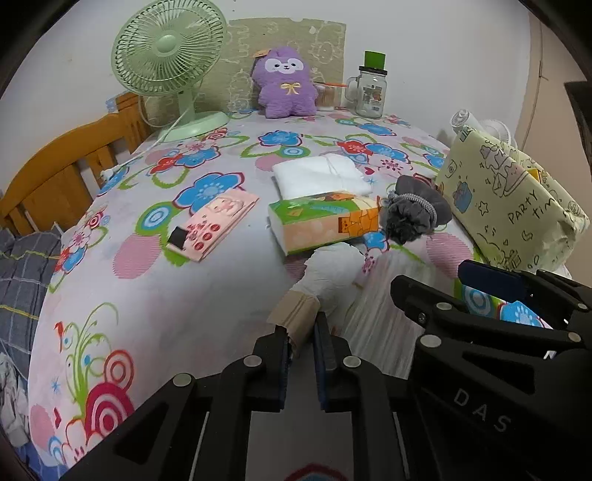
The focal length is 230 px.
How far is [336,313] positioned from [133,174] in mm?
365

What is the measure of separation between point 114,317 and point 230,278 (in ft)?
0.34

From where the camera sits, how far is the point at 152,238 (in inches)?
7.23

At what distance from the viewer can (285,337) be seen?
9.4 centimetres

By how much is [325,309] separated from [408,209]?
105 millimetres

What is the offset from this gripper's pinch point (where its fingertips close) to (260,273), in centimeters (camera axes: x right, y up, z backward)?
(-2.7, 2.4, -3.0)

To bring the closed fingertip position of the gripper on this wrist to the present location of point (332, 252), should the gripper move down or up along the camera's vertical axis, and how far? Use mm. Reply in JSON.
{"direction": "up", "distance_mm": 39}

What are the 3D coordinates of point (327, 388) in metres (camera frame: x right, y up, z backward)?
(0.009, -0.043, -0.066)

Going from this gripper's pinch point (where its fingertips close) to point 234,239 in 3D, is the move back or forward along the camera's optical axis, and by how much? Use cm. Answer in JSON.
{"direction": "forward", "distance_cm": 5.1}

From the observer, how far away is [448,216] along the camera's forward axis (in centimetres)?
16.5

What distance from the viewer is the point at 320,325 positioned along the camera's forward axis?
105mm

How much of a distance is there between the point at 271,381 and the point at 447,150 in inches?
20.99

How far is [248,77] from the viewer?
447 mm

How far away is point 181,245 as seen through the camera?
169 millimetres

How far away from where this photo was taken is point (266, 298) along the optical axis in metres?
0.15

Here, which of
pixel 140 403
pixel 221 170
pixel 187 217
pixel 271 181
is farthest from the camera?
pixel 221 170

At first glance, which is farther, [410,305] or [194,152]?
[194,152]

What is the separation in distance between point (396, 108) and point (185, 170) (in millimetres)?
691

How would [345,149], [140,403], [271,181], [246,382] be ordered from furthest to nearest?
[345,149] > [271,181] > [140,403] > [246,382]

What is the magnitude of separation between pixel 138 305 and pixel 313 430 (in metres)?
0.15

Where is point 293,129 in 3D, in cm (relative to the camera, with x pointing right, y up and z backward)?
(-1.0, 24.1, -37.5)

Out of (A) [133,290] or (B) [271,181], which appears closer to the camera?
(A) [133,290]

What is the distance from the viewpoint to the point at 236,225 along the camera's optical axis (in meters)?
0.19

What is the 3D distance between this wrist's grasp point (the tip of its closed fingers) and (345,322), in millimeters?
30

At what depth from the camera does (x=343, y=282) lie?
135mm

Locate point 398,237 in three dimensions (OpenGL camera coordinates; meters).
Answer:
(0.083, 0.018, -0.178)
